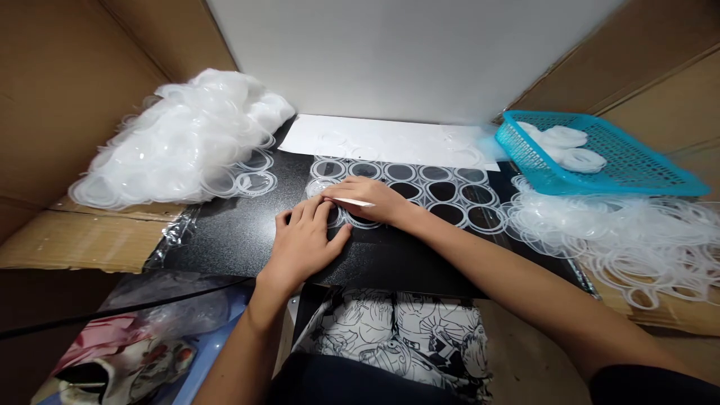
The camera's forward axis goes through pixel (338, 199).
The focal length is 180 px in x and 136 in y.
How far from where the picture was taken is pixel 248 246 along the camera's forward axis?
0.269 m

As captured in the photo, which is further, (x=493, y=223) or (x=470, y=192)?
(x=470, y=192)

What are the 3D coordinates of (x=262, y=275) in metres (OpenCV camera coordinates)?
(-0.091, 0.122, 0.211)

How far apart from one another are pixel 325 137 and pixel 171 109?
0.270 m

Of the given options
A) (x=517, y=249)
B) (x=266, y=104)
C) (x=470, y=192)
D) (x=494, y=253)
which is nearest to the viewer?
(x=494, y=253)

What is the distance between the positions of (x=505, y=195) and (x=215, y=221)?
56.4cm

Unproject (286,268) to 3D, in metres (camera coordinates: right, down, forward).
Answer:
(-0.063, 0.110, 0.209)

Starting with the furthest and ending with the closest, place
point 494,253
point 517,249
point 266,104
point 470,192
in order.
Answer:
1. point 266,104
2. point 470,192
3. point 517,249
4. point 494,253

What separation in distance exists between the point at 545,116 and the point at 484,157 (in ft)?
0.614

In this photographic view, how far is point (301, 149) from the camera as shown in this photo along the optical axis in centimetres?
38.4

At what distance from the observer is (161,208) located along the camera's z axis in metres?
0.292

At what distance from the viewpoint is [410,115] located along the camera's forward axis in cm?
43.4

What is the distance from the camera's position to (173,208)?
29.5cm

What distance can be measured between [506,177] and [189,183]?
59.3 cm

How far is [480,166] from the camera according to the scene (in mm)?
372

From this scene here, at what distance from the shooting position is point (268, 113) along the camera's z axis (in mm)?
383

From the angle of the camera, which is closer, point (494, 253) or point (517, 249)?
point (494, 253)

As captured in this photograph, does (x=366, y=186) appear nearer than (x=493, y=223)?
Yes

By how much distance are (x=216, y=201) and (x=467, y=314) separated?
502 mm

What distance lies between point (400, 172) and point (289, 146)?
0.816 feet

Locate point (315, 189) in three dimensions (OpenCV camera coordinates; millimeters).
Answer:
(-42, -23, 324)

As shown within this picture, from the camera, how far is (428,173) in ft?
1.181

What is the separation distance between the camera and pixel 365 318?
0.328m
